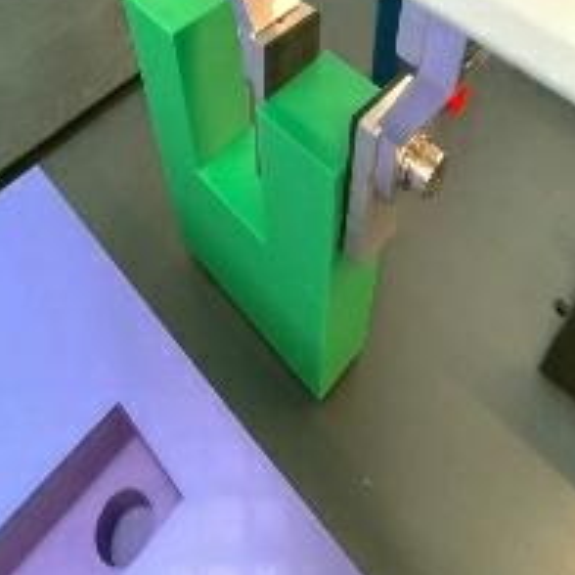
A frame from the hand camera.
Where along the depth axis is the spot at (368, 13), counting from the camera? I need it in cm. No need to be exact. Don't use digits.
thirty-five centimetres

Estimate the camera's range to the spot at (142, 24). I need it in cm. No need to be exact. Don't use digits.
seventeen centimetres

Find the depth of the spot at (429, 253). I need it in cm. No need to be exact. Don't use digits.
twenty-four centimetres

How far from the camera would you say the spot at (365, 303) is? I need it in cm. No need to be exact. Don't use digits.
nineteen centimetres

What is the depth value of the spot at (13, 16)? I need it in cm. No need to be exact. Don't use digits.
twenty-seven centimetres

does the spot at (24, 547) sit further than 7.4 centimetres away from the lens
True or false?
true

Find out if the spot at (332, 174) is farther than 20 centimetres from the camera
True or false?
false

